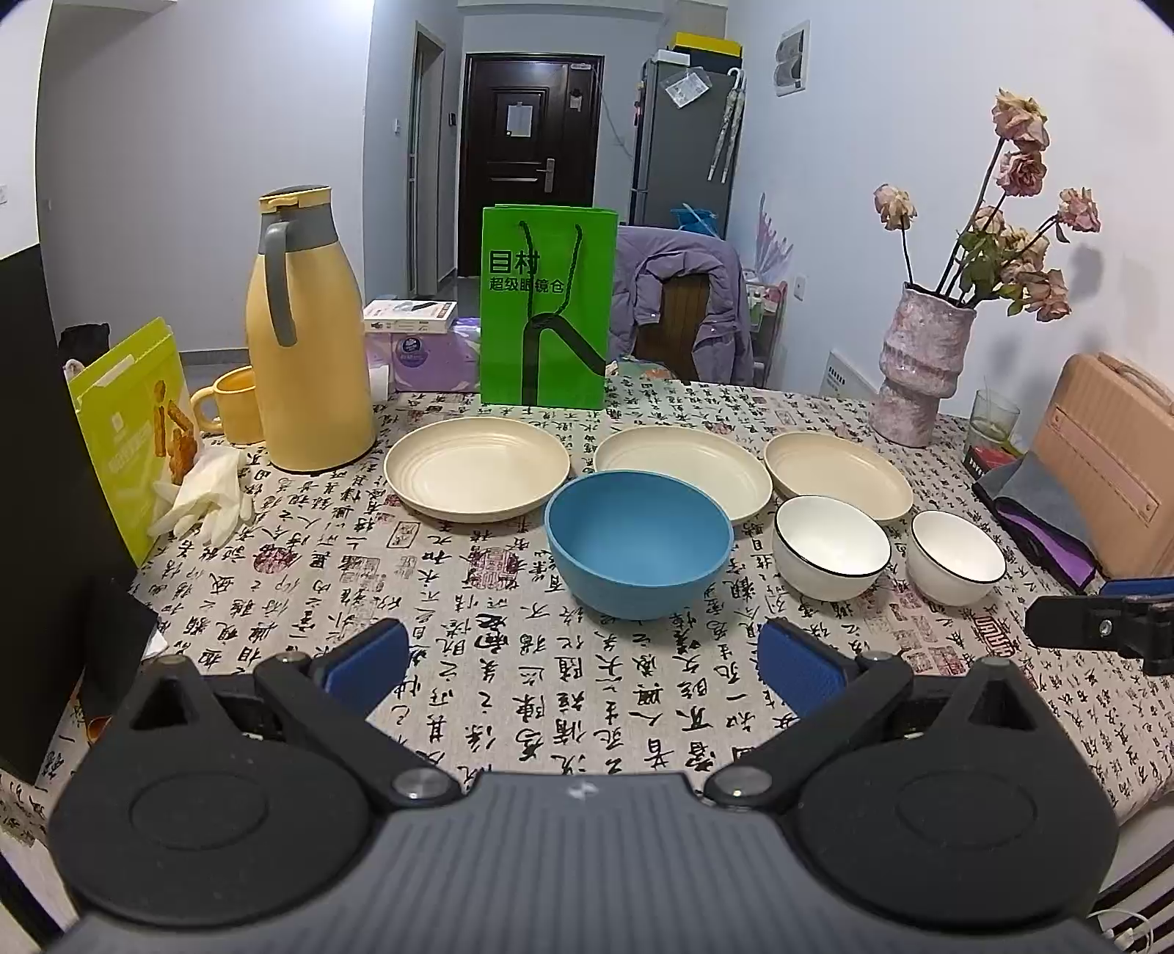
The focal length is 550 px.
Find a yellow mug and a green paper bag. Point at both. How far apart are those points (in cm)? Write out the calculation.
Yellow mug: at (234, 392), depth ~ 59.3 cm
Green paper bag: at (548, 279), depth ~ 67.9 cm
Gap in the image plane ~ 42.8 cm
Depth gap = 67.9 - 59.3 = 8.6 cm
Distance = sqrt(gap in the image plane**2 + depth gap**2) = sqrt(42.8**2 + 8.6**2) = 43.7 cm
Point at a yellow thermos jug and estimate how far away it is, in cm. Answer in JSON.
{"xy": [303, 312], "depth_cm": 49.2}
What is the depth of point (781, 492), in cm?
61.1
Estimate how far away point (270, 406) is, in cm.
54.3
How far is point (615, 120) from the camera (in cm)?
410.1
